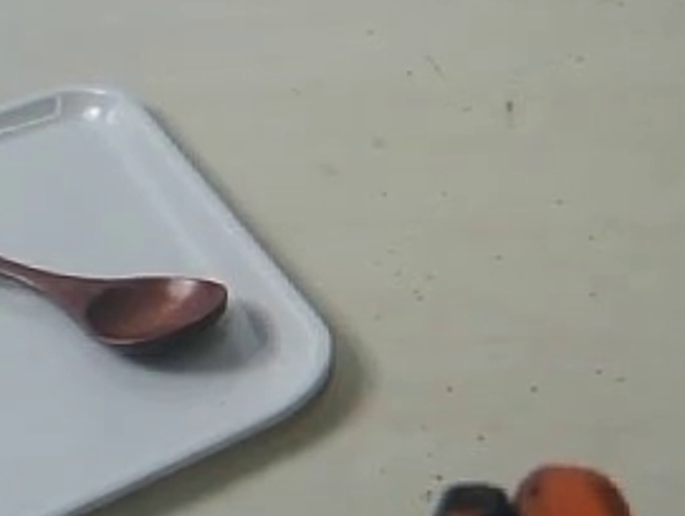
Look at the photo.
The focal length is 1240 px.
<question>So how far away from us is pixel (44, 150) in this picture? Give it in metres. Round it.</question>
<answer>0.55 metres</answer>
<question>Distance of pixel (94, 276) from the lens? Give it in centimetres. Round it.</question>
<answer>47 centimetres</answer>
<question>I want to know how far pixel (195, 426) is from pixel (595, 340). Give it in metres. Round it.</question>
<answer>0.13 metres</answer>
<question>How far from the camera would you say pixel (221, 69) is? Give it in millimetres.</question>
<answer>593 millimetres</answer>
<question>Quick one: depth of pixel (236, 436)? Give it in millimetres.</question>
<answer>383 millimetres</answer>
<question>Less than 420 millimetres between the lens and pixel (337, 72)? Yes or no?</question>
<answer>no</answer>
